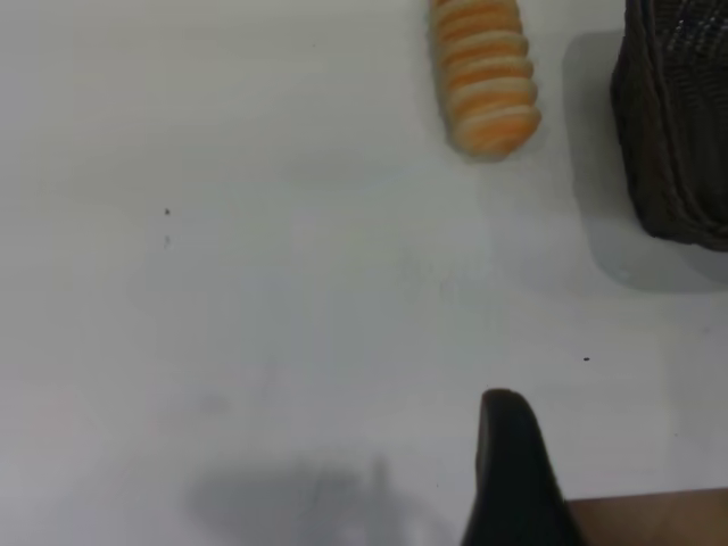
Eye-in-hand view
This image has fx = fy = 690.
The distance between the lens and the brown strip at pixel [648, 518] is 45.2 centimetres.
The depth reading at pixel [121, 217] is 47.6 centimetres.
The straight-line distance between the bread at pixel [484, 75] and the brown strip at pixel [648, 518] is 31.0 centimetres.
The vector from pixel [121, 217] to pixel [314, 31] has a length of 19.6 centimetres.
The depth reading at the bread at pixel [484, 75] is 47.3 centimetres.
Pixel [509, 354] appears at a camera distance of 47.0 centimetres.
